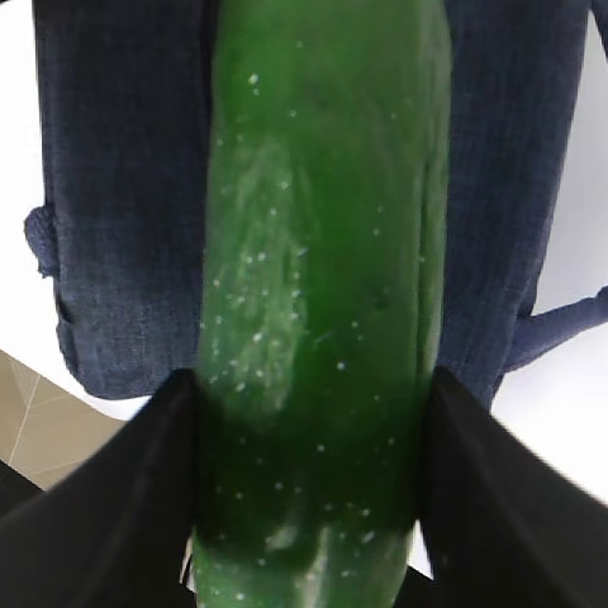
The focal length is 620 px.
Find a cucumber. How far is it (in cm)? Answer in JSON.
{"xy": [326, 222], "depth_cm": 9.8}
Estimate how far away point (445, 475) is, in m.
0.097
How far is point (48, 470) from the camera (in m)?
1.534
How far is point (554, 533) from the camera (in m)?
0.068
